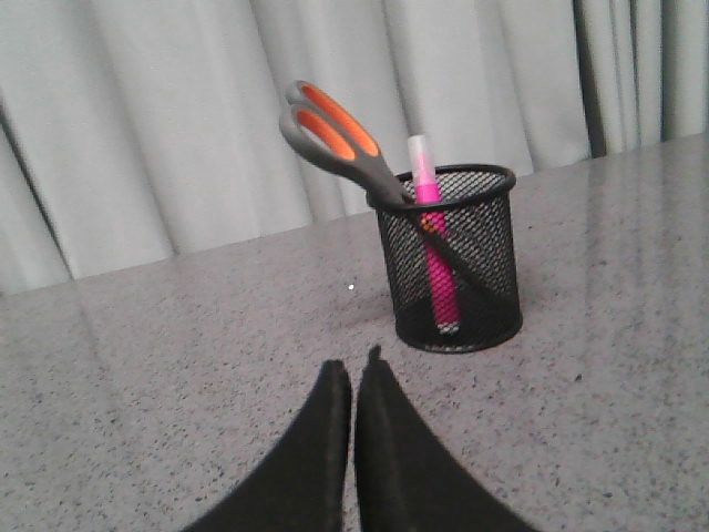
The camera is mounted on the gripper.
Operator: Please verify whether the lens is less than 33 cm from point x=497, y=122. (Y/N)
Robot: N.
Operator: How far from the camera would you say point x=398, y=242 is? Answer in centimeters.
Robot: 31.0 cm.
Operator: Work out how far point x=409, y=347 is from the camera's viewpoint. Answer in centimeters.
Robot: 33.5 cm.
